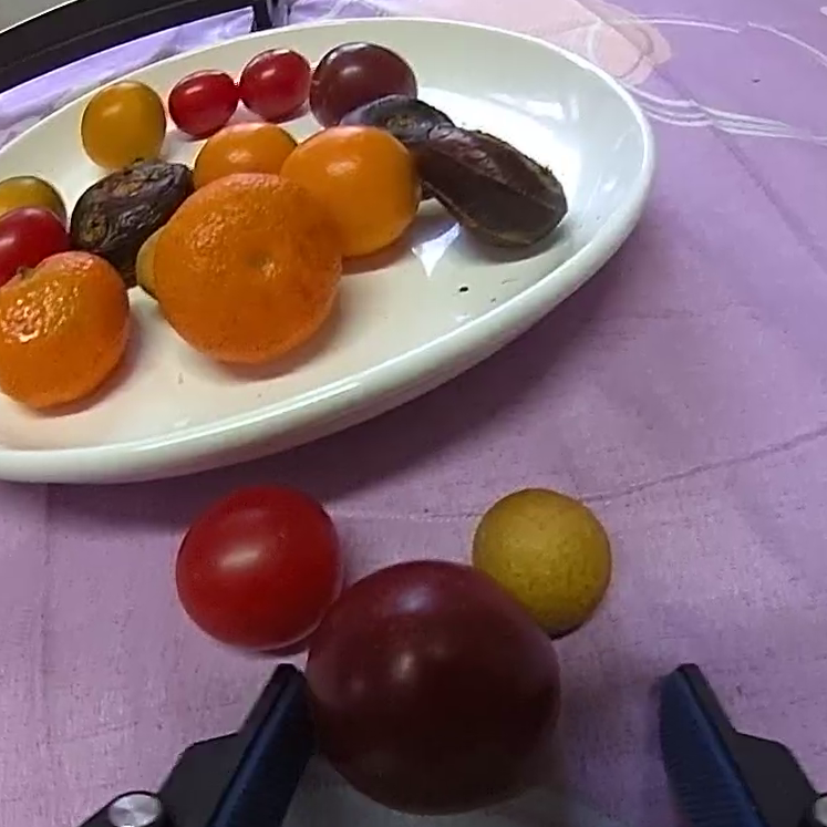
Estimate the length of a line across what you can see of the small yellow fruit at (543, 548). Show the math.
Real span ~ 2.6 cm
Endpoints: (495, 505), (600, 599)
Apparent span = sqrt((600 - 495)**2 + (599 - 505)**2) = 141 px
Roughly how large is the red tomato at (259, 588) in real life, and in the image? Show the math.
Real span ~ 2.9 cm
Endpoints: (259, 486), (259, 650)
Apparent span = 650 - 486 = 164 px
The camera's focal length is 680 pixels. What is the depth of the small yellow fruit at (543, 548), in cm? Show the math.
Depth = focal length * real span / apparent span = 680 * 2.6 / 141 = 12.5 cm
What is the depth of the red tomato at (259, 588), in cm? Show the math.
Depth = focal length * real span / apparent span = 680 * 2.9 / 164 = 12.0 cm
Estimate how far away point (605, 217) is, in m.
0.154
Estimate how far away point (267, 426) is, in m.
0.114
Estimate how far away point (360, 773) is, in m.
0.096
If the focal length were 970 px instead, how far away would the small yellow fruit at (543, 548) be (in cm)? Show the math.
Depth = focal length * real span / apparent span = 970 * 2.6 / 141 = 17.9 cm
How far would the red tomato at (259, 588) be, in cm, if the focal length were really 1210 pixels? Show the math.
Depth = focal length * real span / apparent span = 1210 * 2.9 / 164 = 21.4 cm
